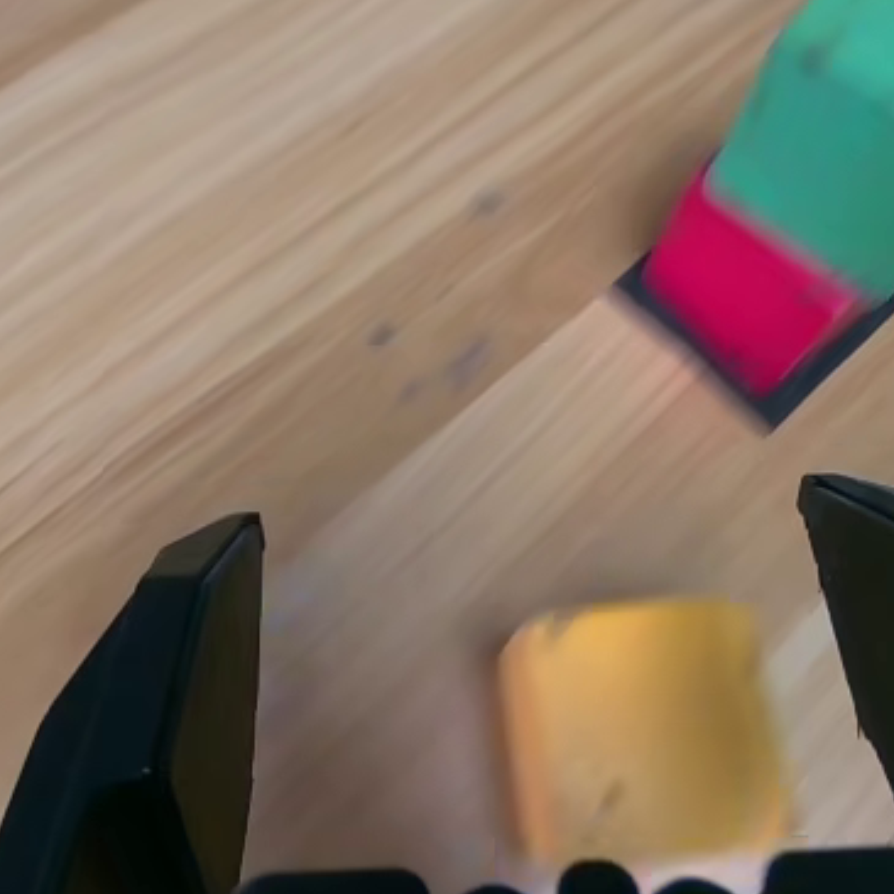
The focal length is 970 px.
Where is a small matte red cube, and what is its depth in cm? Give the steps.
Position in the image: (755, 302)
Edge pixels: (667, 231), (817, 354)
Apparent span = √((817 − 667)² + (354 − 231)²) = 194 px
Real span ≈ 4.0 cm
Distance = focal length × real span / apparent span = 970 × 4.0 / 194 = 20.0 cm
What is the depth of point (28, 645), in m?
0.186
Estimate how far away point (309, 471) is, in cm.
20.2
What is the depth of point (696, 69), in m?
0.246
